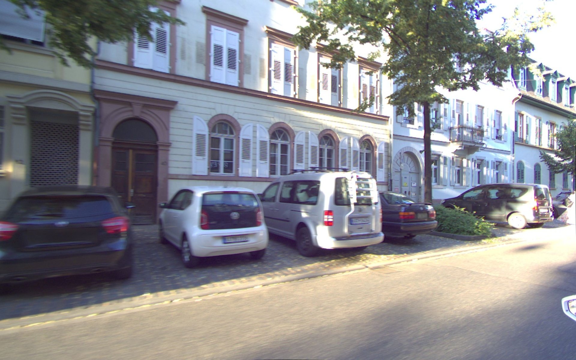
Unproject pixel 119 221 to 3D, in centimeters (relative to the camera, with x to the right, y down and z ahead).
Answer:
(-254, 57, 438)

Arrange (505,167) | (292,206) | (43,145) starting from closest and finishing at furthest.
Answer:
(292,206) → (43,145) → (505,167)

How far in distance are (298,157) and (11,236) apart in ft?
35.4

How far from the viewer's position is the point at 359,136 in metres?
15.7

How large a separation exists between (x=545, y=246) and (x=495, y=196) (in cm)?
489

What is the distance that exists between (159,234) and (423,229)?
6.91 m

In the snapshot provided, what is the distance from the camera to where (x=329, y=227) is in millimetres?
5999

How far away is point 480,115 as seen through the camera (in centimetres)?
2216

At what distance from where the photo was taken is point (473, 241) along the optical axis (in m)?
8.47

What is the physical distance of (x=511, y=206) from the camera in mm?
11958

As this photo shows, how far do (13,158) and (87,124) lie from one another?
2111mm

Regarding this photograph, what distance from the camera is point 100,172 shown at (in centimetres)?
972

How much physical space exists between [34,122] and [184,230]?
761 cm

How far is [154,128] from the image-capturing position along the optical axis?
10551 mm

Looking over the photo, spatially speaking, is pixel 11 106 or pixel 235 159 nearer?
pixel 11 106

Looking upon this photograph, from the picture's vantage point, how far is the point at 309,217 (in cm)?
632

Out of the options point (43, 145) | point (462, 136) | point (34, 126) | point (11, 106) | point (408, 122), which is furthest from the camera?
point (462, 136)

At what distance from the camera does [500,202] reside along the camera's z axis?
12407 millimetres

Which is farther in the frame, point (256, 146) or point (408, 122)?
point (408, 122)

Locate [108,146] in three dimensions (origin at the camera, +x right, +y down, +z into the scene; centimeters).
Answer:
(-615, -118, 1002)

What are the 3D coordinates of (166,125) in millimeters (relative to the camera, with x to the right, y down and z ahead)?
(-4500, -1983, 10735)

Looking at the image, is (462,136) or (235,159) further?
(462,136)

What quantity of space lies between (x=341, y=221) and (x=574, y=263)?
489cm
